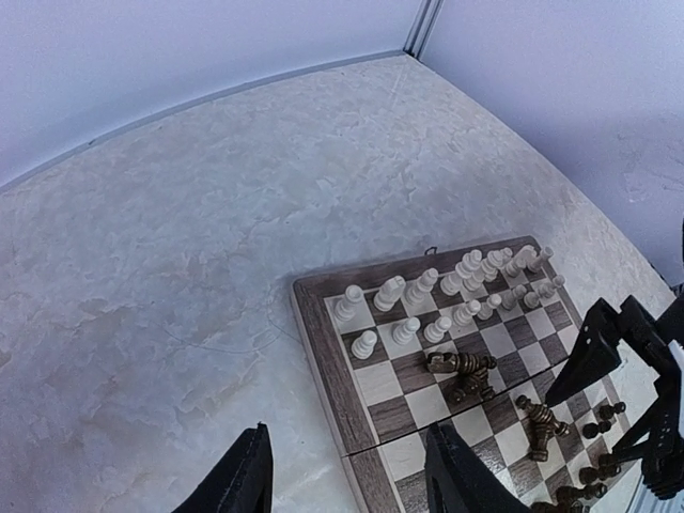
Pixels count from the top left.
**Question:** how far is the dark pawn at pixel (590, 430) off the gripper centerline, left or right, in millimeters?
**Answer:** 229mm right

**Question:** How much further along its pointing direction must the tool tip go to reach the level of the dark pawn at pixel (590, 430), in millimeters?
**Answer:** 112mm

